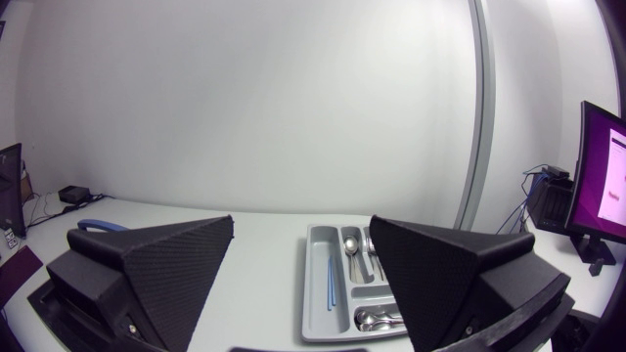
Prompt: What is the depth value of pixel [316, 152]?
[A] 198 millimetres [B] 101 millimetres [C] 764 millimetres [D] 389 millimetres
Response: C

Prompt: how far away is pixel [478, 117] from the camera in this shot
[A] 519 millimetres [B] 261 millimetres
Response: A

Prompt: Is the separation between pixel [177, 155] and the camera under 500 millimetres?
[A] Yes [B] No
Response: B

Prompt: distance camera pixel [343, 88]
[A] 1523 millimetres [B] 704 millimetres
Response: B

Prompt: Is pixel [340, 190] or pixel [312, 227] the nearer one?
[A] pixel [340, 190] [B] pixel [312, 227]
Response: B

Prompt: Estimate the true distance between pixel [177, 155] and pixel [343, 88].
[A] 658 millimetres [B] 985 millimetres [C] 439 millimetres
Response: A

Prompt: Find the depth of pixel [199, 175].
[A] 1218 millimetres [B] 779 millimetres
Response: B

